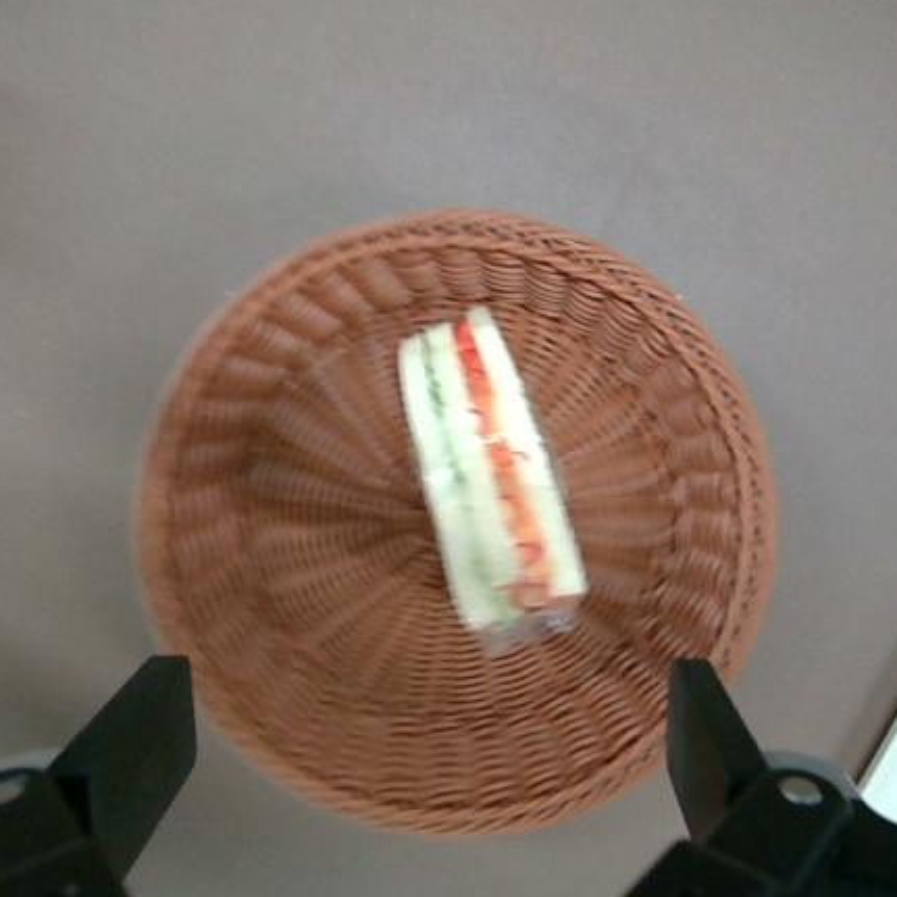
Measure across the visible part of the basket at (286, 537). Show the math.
Physical size ~ 29.0 cm
Edge pixels: (298, 255), (619, 790)
Size in pixels = sqrt((619 - 298)**2 + (790 - 255)**2) = 624 px
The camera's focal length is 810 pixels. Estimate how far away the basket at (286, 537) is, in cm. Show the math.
Distance from the camera = focal length * physical size / size in pixels = 810 * 29.0 / 624 = 37.6 cm
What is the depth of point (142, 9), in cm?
39.7
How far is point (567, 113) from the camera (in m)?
0.405
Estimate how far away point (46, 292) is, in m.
0.410
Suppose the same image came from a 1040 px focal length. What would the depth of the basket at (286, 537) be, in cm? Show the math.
Distance from the camera = focal length * physical size / size in pixels = 1040 * 29.0 / 624 = 48.3 cm
